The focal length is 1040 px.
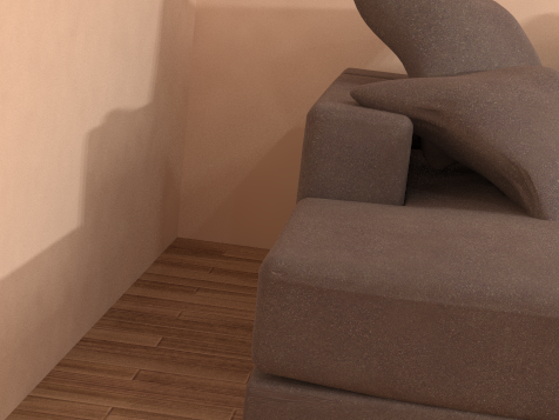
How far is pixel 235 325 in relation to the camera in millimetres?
3191

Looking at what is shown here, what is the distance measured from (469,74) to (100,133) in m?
1.01

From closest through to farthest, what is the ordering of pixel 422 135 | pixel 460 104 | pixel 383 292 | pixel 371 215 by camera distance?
pixel 383 292 < pixel 371 215 < pixel 460 104 < pixel 422 135

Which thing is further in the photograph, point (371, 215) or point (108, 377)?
point (108, 377)

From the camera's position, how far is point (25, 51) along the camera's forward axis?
7.41 feet

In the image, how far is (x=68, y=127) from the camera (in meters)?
2.61

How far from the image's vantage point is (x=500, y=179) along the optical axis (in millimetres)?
2480

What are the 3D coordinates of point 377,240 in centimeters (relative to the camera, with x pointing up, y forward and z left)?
(-6, 209, -20)

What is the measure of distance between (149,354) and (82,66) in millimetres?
800

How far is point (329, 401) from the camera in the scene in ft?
6.44

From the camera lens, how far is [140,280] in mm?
3533

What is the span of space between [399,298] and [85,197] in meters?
1.20

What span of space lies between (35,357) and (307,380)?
0.89 metres

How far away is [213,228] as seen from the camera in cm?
411

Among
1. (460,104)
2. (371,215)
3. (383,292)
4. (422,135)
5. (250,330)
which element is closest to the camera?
(383,292)

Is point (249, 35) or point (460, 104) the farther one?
point (249, 35)

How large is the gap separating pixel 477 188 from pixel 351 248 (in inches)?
30.5

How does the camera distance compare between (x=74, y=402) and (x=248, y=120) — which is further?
(x=248, y=120)

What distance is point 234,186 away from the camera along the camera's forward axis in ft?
13.3

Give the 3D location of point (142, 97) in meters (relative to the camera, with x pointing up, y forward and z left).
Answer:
(0.35, 3.31, 0.43)

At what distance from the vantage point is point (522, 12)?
12.4 feet

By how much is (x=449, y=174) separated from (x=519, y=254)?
34.9 inches

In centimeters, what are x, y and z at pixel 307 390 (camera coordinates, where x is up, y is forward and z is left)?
(-34, 198, -5)
